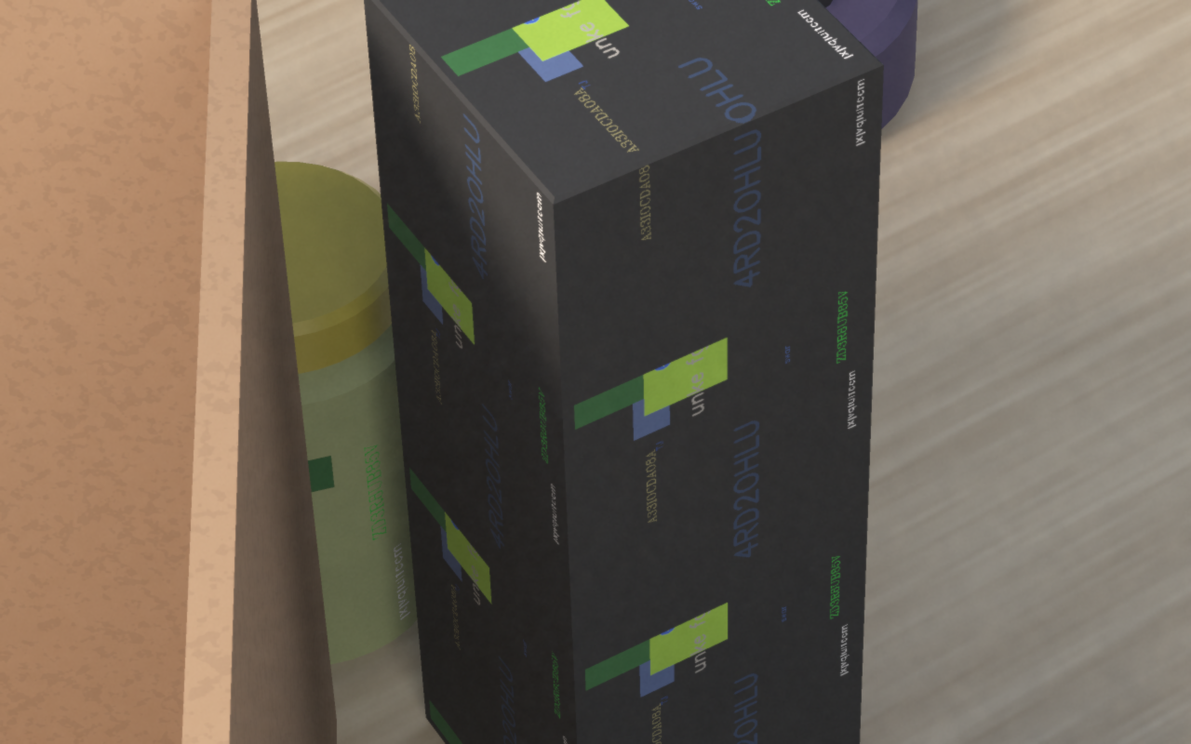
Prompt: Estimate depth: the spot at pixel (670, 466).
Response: Depth: 0.755 m.

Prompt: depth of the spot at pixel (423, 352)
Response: I'd say 0.785 m.

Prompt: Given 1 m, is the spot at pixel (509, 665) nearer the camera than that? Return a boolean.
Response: true

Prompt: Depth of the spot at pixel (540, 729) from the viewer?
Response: The depth is 0.813 m.

